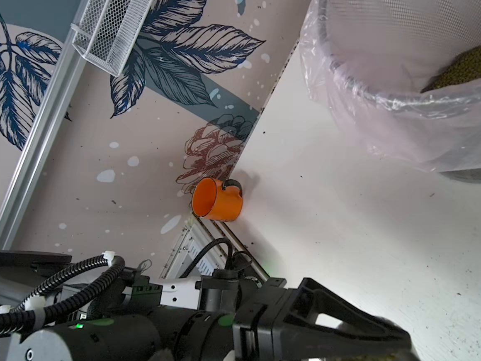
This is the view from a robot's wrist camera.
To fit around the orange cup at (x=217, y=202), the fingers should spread 116 millimeters.
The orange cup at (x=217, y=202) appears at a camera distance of 600 millimeters.
